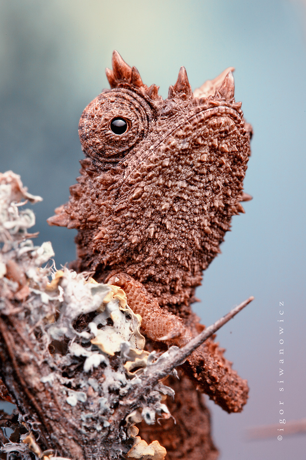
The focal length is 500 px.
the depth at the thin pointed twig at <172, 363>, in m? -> About 0.041 meters.
